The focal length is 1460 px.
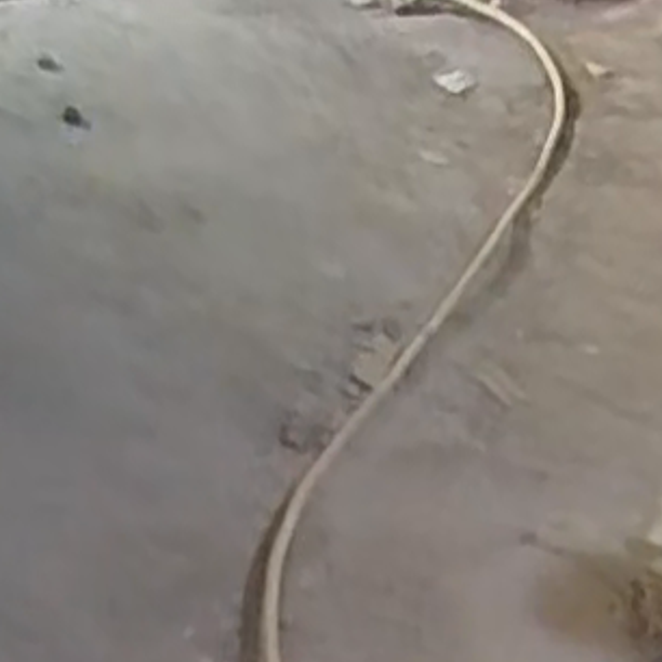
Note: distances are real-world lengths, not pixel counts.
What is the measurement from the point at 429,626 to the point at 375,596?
0.120 feet

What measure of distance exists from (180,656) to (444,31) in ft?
2.49

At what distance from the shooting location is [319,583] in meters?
0.83

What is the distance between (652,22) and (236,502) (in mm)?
763

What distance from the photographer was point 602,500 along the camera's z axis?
0.88 metres

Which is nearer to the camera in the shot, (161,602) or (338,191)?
(161,602)

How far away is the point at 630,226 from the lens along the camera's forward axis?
3.763 feet

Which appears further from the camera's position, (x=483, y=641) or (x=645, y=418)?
(x=645, y=418)

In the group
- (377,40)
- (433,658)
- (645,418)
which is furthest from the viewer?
(377,40)

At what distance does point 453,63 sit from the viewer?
132.0 cm

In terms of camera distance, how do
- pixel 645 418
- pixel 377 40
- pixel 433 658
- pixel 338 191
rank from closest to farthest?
pixel 433 658 < pixel 645 418 < pixel 338 191 < pixel 377 40

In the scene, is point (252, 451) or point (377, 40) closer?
point (252, 451)

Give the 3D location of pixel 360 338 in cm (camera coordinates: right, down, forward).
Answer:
(2.1, 0.5, 103.5)

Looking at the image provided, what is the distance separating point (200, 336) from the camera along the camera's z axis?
3.371 feet

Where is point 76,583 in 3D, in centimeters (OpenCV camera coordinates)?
(-14.2, 14.2, 83.9)

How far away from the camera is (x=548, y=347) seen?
1022 mm

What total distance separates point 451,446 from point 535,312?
0.18 metres

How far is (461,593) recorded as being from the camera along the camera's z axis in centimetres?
82.9

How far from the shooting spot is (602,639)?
0.81 meters

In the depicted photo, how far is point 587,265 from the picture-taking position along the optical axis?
3.617ft

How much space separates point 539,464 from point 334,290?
0.23m

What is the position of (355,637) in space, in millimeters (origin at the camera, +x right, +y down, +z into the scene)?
(14, 169, 806)

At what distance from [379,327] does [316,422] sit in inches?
3.47
